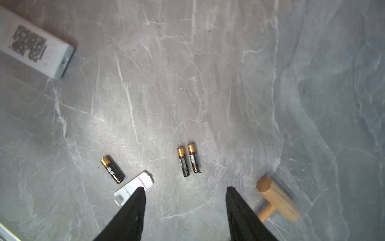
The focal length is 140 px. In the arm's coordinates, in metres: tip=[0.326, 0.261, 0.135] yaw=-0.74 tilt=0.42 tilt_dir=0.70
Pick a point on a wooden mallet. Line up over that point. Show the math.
Wooden mallet: pixel (276, 200)
Spot straight below the gripper: (182, 147)
Gap right in the picture: about 0.142 m
Gap up in the picture: about -0.073 m
Picture right, in the arm's axes = (cos(yaw), sin(yaw)) = (cos(-0.74), sin(-0.74)) = (0.738, -0.674)
Picture up, in the arm's axes = (-sin(yaw), cos(yaw)) = (0.674, 0.738)
Move = gap right * picture right + gap up * picture up = 0.142 * (0.738, -0.674) + (-0.073) * (0.674, 0.738) = (0.056, -0.150) m
New position = tip + move = (0.326, 0.261) + (0.056, -0.150) = (0.382, 0.111) m
Distance to move = sqrt(0.056^2 + (-0.150)^2) = 0.160 m
Lined up already (within 0.02 m)? 0.160 >= 0.02, so no
